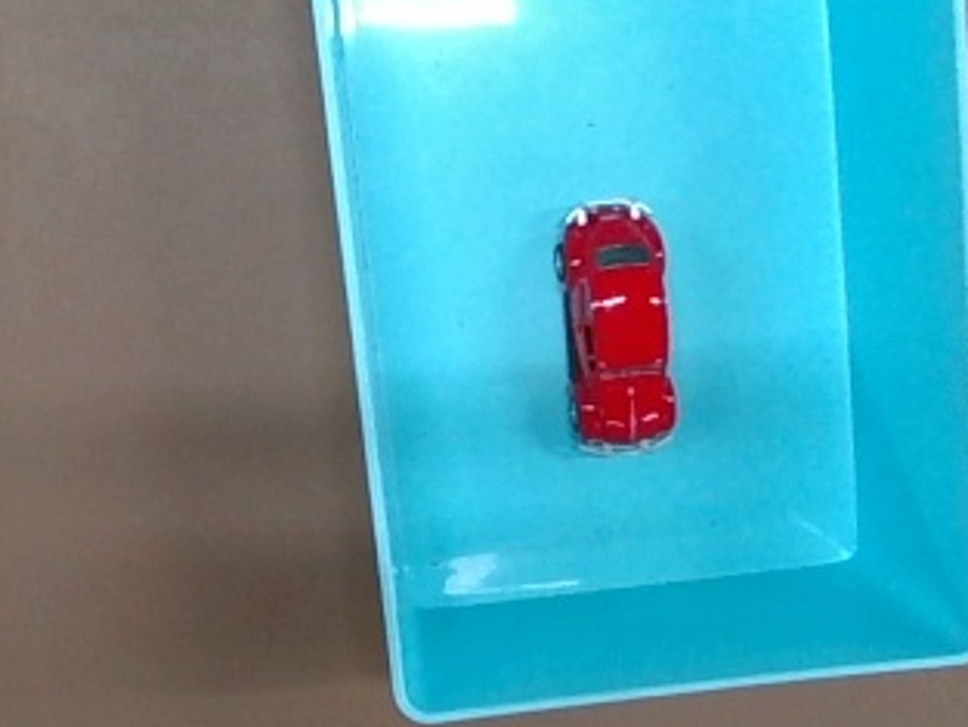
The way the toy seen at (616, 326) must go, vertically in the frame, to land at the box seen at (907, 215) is up.
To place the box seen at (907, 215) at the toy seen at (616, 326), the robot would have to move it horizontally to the left in the image.
